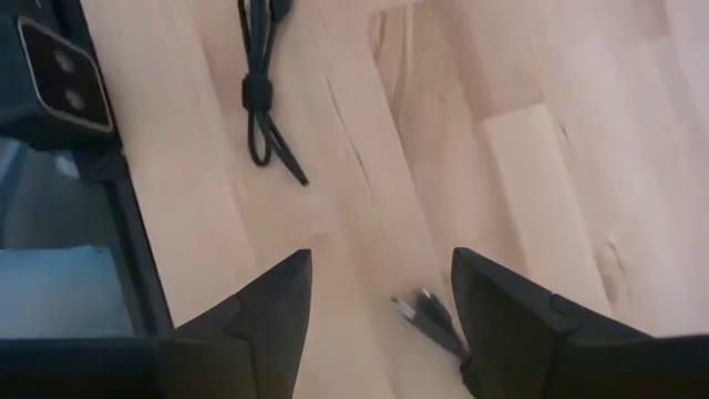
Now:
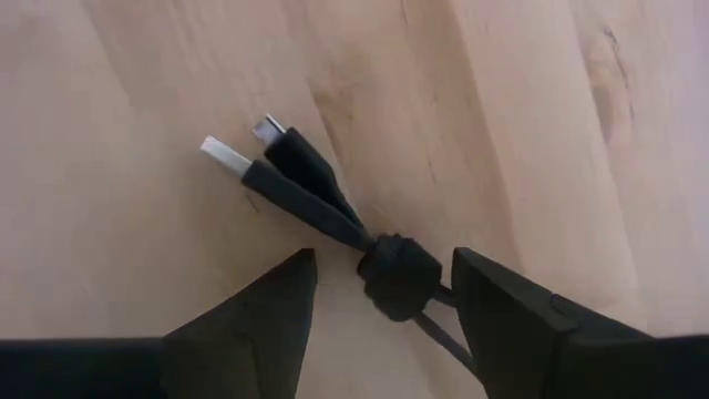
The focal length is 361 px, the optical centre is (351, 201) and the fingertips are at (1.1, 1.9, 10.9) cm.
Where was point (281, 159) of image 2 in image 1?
[428, 310]
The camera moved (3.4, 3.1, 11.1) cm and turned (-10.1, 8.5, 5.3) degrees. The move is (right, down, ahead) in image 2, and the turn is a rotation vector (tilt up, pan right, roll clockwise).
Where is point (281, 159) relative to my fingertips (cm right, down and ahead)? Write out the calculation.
In image 1: (428, 310)
Lens distortion: small
Without the rotation = (428, 310) rotated by (10.1, -8.5, -5.3) degrees = (378, 237)
Disparity in x = 378 − 281 = 97 px
Pixels from centre = 378 − 351 = 27 px
Depth = (focal length × move right − pixels from centre × move ahead) / disparity = (361 × 3.4 − 27 × 11.1) / 97 = (1227.4 − 299.7) / 97 = 927.7 / 97 = 9.6 cm
Right of the camera = (x − centre x) × depth / focal length = (281 − 351) × 9.6 / 361 = -1.9 cm
Down from the camera = (y − centre y) × depth / focal length = (159 − 201) × 9.6 / 361 = -1.1 cm
From the fingertips = (right, down, depth) − fingertips = (-1.9, -1.1, 9.6) − (1.1, 1.9, 10.9) = (-3.0, -3.0, -1.3) cm
Would the fingertips close on that exact spot? no
